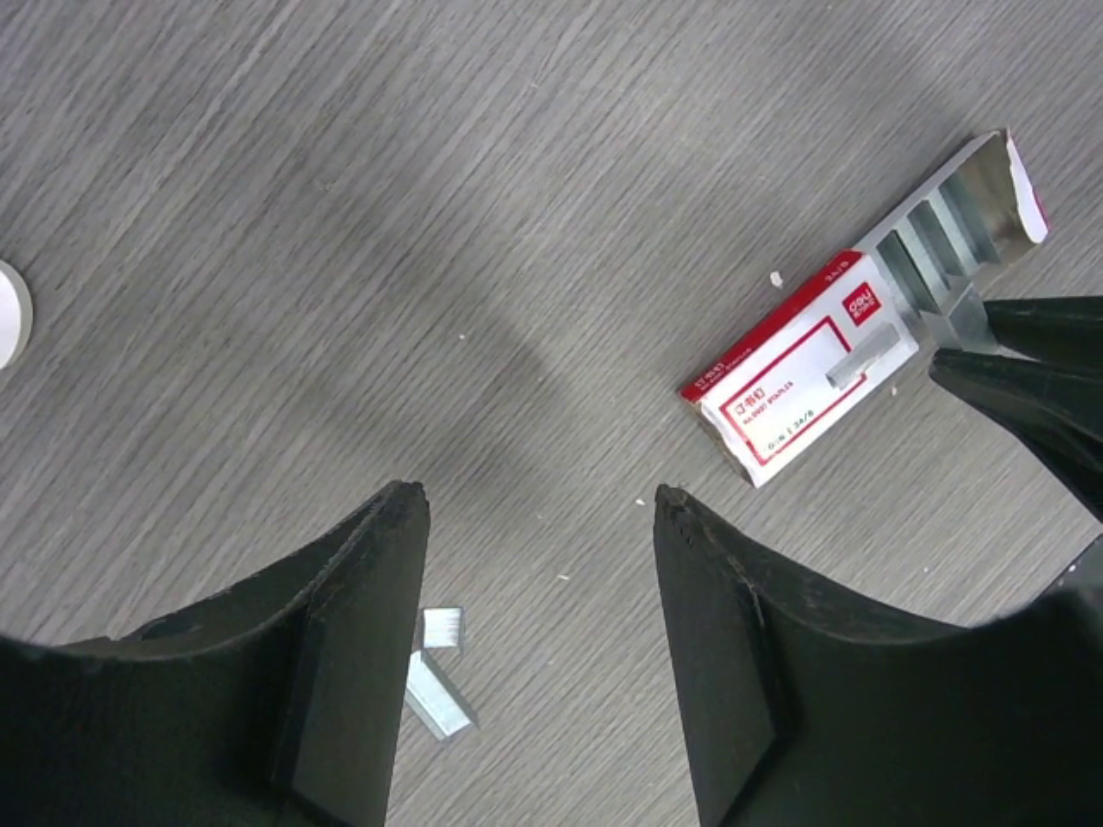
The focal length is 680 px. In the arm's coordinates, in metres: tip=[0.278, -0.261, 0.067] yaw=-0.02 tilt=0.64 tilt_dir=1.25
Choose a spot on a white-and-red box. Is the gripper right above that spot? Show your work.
White-and-red box: at (836, 340)
Going straight down, the gripper lands at: (501, 432)
Offset right in the picture ≈ 0.099 m
Offset up in the picture ≈ 0.025 m
Picture right, in the arm's axes = (cos(yaw), sin(yaw)) = (cos(-0.02), sin(-0.02)) = (1.000, -0.020)
Picture up, in the arm's axes = (-sin(yaw), cos(yaw)) = (0.020, 1.000)
Move = offset right · picture right + offset up · picture up = 0.099 · (1.000, -0.020) + 0.025 · (0.020, 1.000) = (0.100, 0.023) m
Goal = tip + move = (0.278, -0.261) + (0.100, 0.023) = (0.378, -0.238) m
Length of the move = √(0.100² + 0.023²) = 0.103 m
Lined up (within 0.02 m)? 0.103 ≥ 0.02, so no
